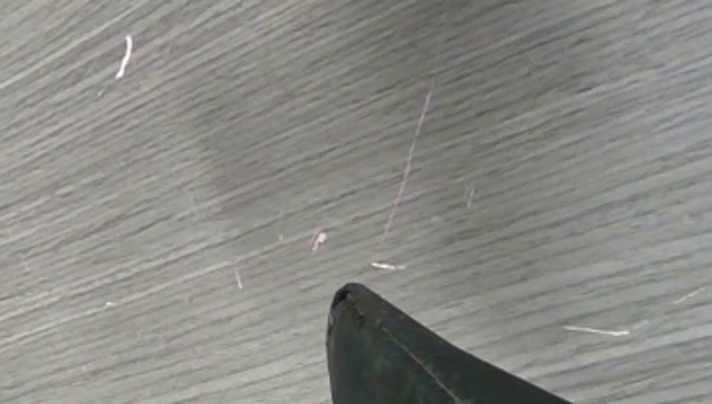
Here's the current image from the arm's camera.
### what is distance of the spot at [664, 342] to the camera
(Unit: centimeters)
19.8 centimeters.

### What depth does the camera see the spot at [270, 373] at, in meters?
0.227 meters.

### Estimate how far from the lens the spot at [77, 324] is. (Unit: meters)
0.243 meters.

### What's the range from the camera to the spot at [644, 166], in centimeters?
19.3 centimeters.

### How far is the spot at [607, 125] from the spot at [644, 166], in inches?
0.4 inches.

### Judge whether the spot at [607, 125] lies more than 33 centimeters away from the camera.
Nope.

